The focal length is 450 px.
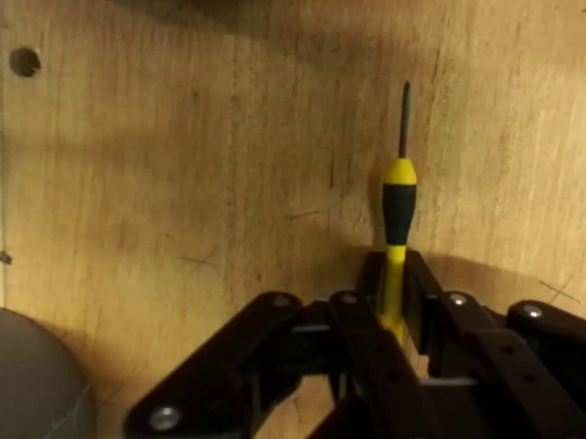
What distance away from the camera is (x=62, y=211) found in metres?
0.165

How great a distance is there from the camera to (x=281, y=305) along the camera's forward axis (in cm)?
12.1

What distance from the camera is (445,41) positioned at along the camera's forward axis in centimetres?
15.9

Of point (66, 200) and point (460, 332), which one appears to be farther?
point (66, 200)

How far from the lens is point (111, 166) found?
6.39 inches

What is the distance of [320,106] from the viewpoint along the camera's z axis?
0.529 feet

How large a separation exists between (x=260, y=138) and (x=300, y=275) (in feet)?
0.177

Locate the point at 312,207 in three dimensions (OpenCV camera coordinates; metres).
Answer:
(0.007, -0.005, 0.167)

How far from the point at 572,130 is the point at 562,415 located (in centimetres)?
12.8

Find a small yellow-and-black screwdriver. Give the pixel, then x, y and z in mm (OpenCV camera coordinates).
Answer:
(400,208), at (37, -4, 155)

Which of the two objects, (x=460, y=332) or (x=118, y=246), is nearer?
(x=460, y=332)

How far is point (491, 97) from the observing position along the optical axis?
6.40 inches

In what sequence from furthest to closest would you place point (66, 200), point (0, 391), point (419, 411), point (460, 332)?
1. point (66, 200)
2. point (0, 391)
3. point (460, 332)
4. point (419, 411)

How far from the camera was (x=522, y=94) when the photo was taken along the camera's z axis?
0.163 metres

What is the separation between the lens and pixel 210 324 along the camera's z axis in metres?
0.174

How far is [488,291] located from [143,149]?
0.467ft

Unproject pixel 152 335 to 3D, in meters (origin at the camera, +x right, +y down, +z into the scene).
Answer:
(-0.054, 0.045, 0.174)
